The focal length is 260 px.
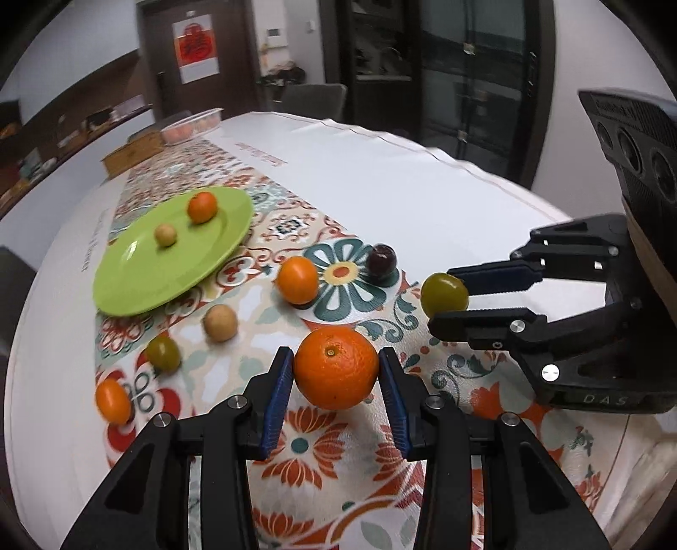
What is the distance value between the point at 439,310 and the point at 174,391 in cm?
18.2

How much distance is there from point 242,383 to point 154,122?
2.066 metres

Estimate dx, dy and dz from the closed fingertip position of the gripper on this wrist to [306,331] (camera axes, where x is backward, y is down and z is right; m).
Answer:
(-0.050, -0.004, -0.020)

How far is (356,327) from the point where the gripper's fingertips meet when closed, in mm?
52

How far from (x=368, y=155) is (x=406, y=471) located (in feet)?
1.452

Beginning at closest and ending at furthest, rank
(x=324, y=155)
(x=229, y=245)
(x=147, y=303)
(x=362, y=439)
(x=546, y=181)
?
(x=362, y=439) < (x=147, y=303) < (x=229, y=245) < (x=324, y=155) < (x=546, y=181)

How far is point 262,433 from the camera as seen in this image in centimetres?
6.8

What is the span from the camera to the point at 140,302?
186 mm

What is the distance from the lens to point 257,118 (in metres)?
0.818

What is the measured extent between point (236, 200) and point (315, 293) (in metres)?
0.179

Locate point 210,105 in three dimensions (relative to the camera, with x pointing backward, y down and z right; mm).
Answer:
(-1714, -1641, -1131)

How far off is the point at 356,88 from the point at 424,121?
0.811m

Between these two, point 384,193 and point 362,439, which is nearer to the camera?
point 362,439

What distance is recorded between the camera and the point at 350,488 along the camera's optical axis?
0.109m

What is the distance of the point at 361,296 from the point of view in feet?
0.651

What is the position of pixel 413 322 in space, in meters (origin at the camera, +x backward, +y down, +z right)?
(-0.179, 0.025, 0.055)

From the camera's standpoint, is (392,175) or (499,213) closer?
(499,213)

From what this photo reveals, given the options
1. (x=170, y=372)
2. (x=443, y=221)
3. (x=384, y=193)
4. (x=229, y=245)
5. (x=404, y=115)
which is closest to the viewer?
(x=170, y=372)

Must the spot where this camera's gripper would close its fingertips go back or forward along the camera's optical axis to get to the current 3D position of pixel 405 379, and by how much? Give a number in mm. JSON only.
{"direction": "back", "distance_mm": 36}

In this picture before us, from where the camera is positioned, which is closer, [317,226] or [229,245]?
[229,245]

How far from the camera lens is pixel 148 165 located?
61.9cm

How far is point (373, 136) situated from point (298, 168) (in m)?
0.222

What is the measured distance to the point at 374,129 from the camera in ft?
6.620

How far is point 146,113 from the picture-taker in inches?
45.15

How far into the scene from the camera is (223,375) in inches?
6.28

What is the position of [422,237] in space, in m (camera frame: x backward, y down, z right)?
(-0.243, -0.049, 0.086)

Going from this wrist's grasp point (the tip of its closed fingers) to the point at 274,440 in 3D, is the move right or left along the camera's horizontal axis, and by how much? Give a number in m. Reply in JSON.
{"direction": "left", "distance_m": 0.020}
